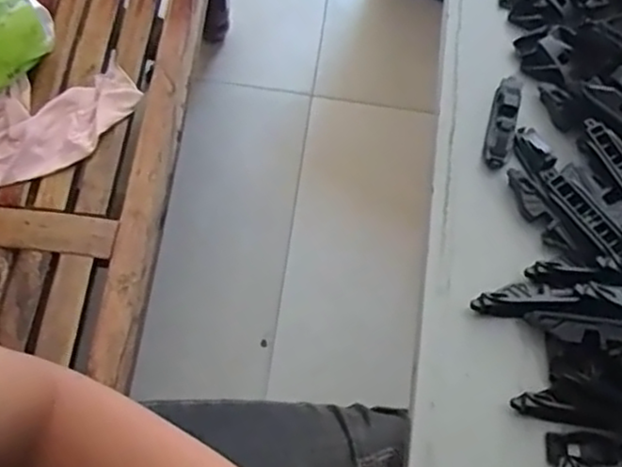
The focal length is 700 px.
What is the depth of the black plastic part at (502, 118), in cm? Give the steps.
Endpoints: (511, 76), (492, 170)
Actual span ≈ 7.0 cm
Span in pixels = √((511 - 492)² + (170 - 76)²) = 96 px
Depth = focal length × actual span / span in pixels = 700 × 7.0 / 96 = 51.0 cm
